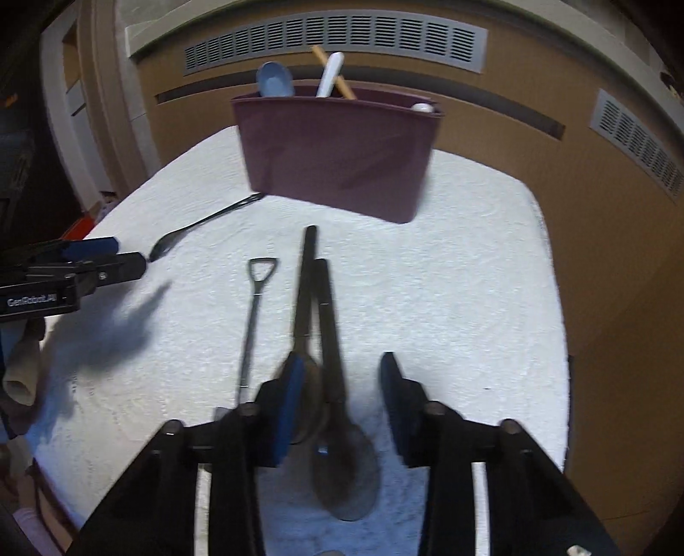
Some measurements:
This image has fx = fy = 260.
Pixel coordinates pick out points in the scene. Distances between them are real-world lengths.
For the log: distance between the spot at (499,166) and the spot at (205,342)? Tell me briefly.
They're about 45.6 centimeters apart.
Say the depth of the thin shovel-handled spoon located at (252,316). Tell me briefly.
16.5 centimeters.
Which is the closer of the two, the spot at (391,285) or the spot at (253,202)? Tell me briefly.
The spot at (391,285) is nearer.
At what distance from the camera does the spot at (205,342) appear? Tell me briefly.
That's 15.1 centimeters.
